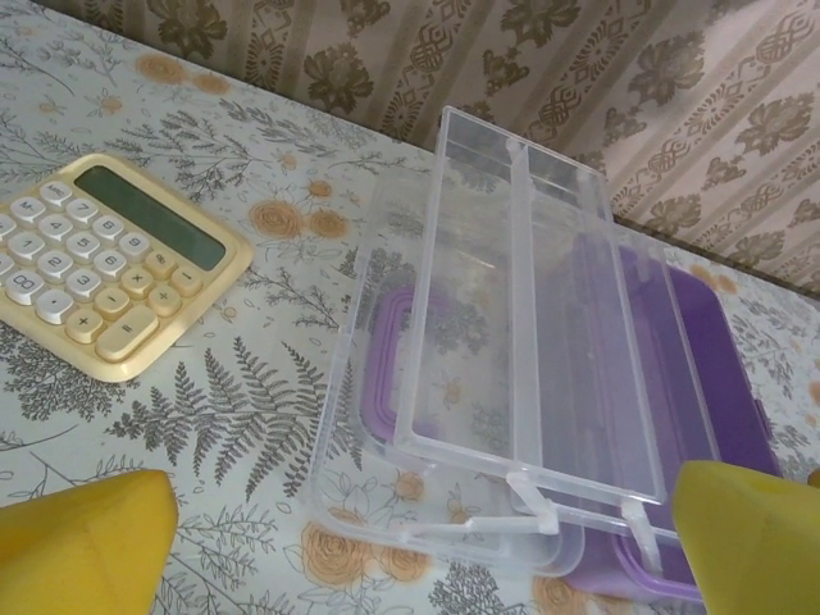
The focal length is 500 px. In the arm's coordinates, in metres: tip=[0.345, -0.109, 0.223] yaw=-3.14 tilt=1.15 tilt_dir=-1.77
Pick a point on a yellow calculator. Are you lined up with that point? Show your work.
Yellow calculator: pixel (104, 263)
Going straight down, the gripper lands at: (255, 614)
Gap right in the picture ≈ -0.121 m
Gap up in the picture ≈ 0.166 m
Picture right, in the arm's axes = (cos(yaw), sin(yaw)) = (cos(-3.14), sin(-3.14)) = (-1.000, -0.002)
Picture up, in the arm's axes = (-sin(yaw), cos(yaw)) = (0.002, -1.000)
Move = gap right * picture right + gap up * picture up = -0.121 * (-1.000, -0.002) + 0.166 * (0.002, -1.000) = (0.121, -0.166) m
New position = tip + move = (0.345, -0.109) + (0.121, -0.166) = (0.466, -0.275) m
Length of the move = sqrt(0.121^2 + (-0.166)^2) = 0.205 m
Lined up (within 0.02 m)? 0.205 >= 0.02, so no
